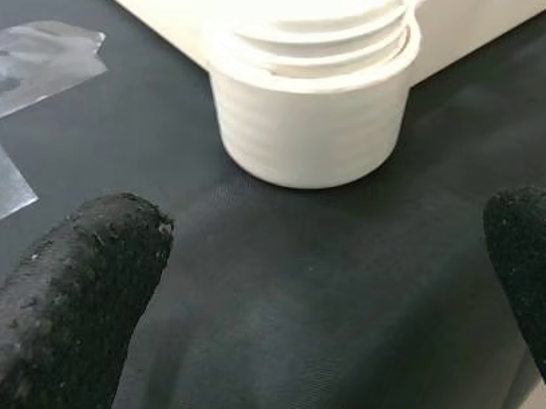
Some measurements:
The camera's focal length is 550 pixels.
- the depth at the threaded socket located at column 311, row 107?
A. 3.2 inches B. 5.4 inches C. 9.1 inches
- B.
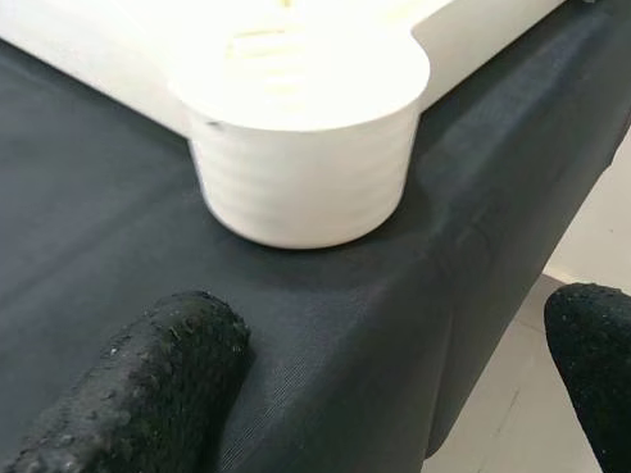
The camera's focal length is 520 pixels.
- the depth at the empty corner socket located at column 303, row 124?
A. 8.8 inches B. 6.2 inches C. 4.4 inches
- C.
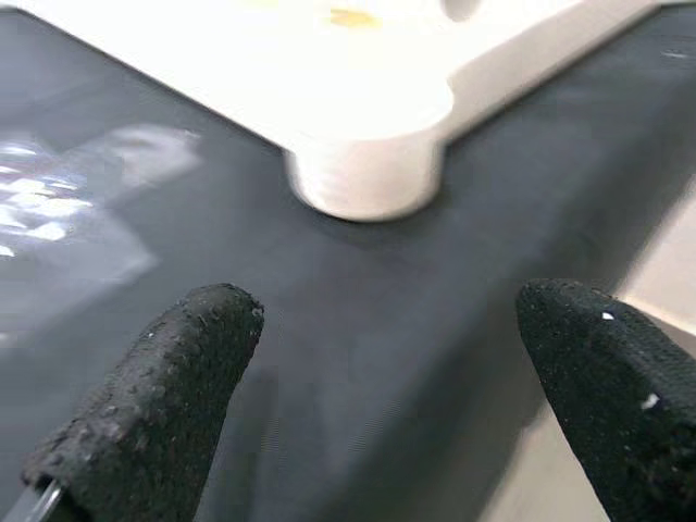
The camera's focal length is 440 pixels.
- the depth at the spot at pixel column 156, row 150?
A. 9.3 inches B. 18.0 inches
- A.
